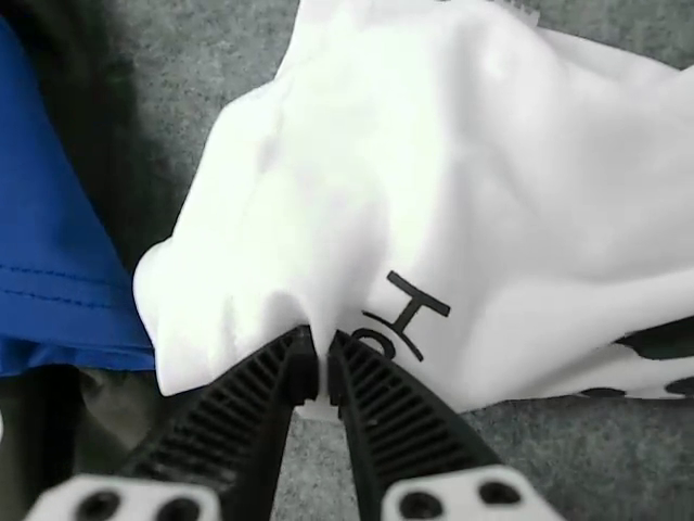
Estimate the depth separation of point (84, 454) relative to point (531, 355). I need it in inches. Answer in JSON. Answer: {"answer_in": 1.2}
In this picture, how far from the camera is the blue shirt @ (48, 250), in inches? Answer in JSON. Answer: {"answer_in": 4.9}
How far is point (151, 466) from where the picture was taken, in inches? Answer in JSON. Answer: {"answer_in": 3.2}
